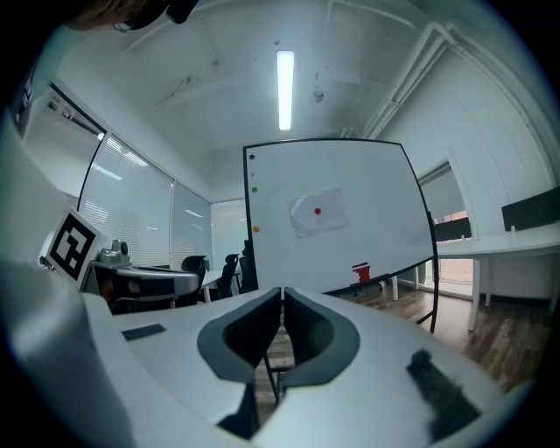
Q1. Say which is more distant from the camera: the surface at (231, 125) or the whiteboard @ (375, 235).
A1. surface at (231, 125)

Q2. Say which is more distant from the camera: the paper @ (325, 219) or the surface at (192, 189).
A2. surface at (192, 189)

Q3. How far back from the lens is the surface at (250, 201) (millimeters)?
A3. 675

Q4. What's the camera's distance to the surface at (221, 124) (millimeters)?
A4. 2282

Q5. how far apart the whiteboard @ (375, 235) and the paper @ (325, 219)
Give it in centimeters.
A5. 30.0

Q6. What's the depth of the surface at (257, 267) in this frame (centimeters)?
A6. 61.5

